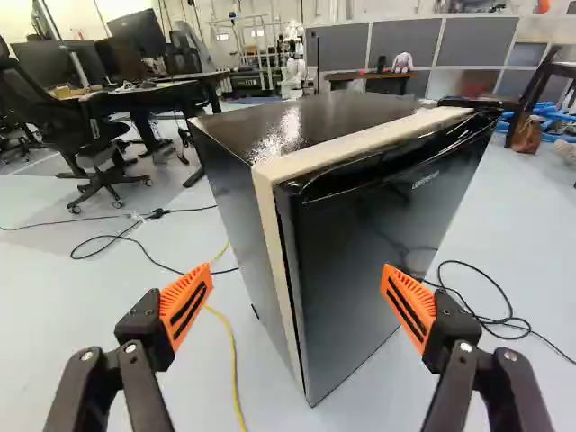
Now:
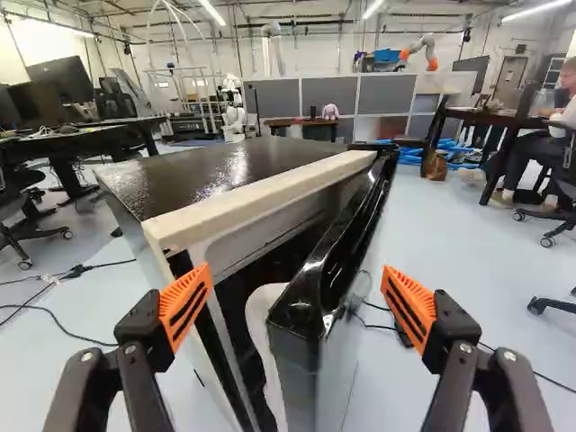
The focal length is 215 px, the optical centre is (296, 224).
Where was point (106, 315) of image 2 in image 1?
[187, 252]
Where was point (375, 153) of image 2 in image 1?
[472, 111]
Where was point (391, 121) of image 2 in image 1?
[476, 75]
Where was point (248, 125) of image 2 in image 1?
[307, 80]
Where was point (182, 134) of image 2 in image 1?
[239, 91]
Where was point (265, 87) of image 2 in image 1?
[329, 35]
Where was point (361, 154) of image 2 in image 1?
[455, 111]
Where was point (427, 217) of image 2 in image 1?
[505, 195]
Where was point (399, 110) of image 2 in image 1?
[490, 62]
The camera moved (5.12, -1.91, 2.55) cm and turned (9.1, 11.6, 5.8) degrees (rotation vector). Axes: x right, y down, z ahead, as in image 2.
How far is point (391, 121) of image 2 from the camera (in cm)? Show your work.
In image 1: (476, 75)
Lens distortion: small
Without the rotation = (476, 75) rotated by (-9.1, -11.6, -5.8) degrees = (390, 123)
Parallax in y = 123 − 121 = 2 px, too small to triangulate
Depth by eye ≈ 347.3 cm
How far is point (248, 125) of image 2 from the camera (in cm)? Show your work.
In image 1: (307, 80)
Lens distortion: small
Without the rotation = (307, 80) rotated by (-9.1, -11.6, -5.8) degrees = (252, 125)
Parallax in x = 252 − 248 = 4 px, too small to triangulate
Depth by eye ≈ 284.6 cm
